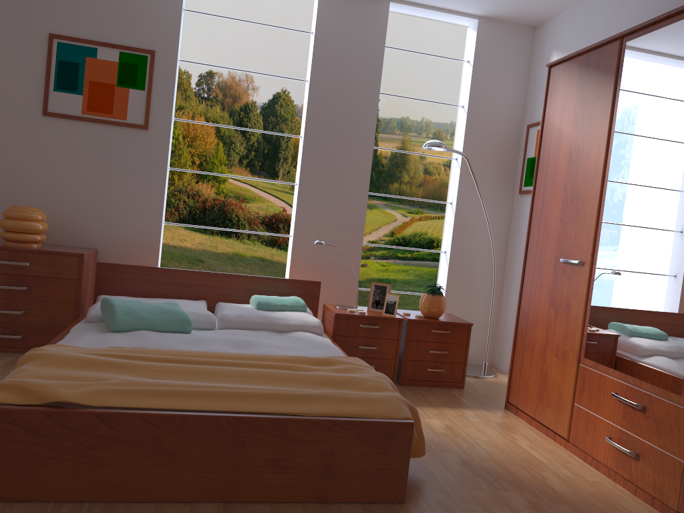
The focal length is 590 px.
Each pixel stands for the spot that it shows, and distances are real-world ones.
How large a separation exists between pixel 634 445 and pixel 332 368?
4.22 feet

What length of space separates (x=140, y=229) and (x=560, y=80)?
275cm

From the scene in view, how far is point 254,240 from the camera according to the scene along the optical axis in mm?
6203

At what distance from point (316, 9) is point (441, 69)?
7.97 feet

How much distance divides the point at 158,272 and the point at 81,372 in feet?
5.40

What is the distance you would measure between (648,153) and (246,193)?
431 cm

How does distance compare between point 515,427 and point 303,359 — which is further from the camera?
point 515,427

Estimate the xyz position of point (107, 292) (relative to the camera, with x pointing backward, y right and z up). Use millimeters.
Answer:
(-3707, -1469, -228)

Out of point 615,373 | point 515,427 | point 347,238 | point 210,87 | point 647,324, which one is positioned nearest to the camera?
point 647,324

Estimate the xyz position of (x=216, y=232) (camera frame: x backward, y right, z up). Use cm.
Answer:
(-611, -130, 24)

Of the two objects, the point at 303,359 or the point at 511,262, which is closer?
the point at 303,359

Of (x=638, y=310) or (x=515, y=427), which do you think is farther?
(x=515, y=427)

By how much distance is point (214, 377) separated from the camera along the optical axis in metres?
2.26

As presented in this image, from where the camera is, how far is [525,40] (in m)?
4.45

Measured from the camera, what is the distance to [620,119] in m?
2.70

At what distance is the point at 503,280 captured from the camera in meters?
4.56

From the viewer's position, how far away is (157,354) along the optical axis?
248 cm

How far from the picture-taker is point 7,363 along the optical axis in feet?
10.7

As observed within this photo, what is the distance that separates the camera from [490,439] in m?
2.88

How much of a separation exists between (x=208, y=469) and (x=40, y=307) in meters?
2.08

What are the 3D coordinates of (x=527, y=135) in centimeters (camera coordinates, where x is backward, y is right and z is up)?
(-439, 137, 90)

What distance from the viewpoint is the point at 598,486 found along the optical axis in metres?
2.46

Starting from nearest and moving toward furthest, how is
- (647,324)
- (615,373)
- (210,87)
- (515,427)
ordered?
(647,324) < (615,373) < (515,427) < (210,87)
